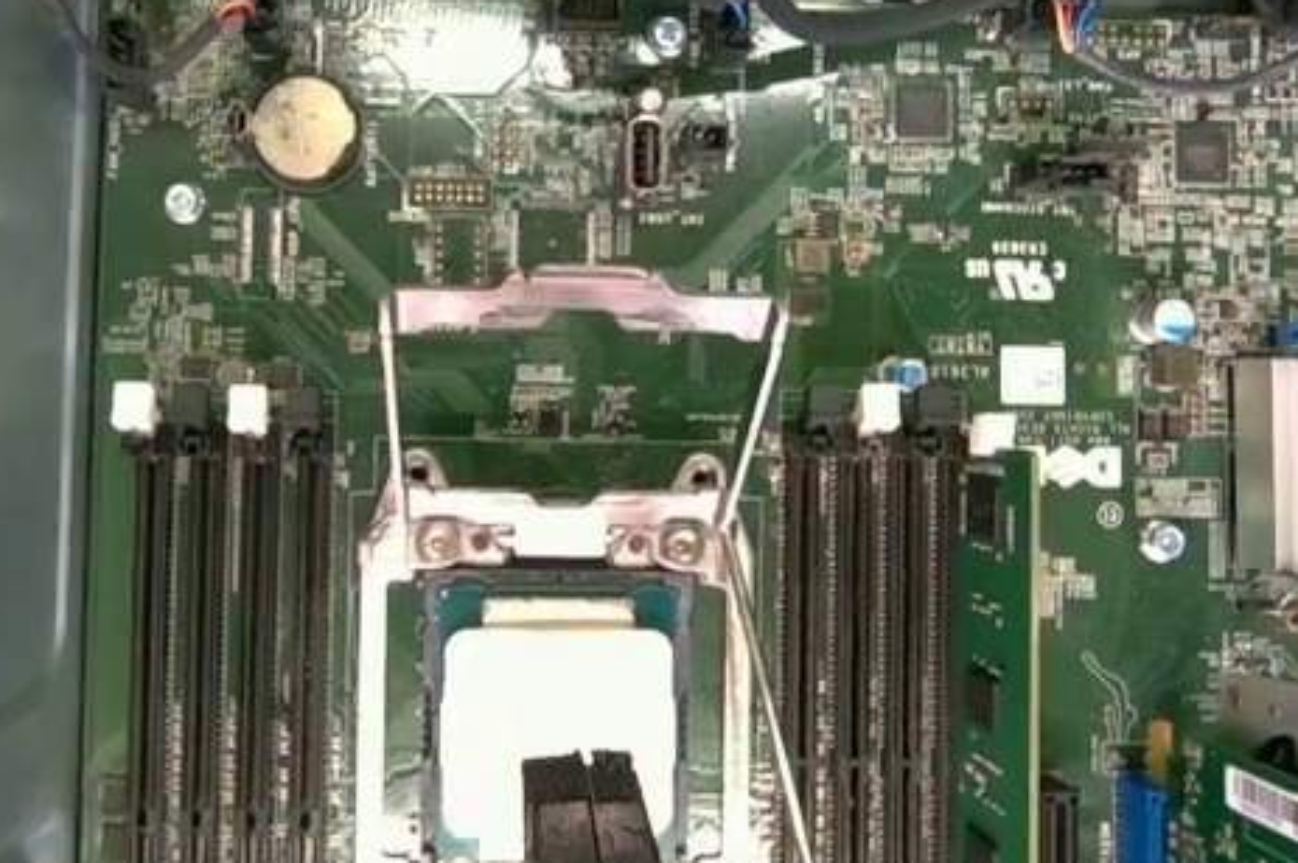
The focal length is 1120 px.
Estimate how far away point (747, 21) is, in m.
0.20
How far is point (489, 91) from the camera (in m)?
0.22
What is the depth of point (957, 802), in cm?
20.9
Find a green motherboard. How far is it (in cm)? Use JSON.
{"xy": [553, 337], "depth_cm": 21.8}
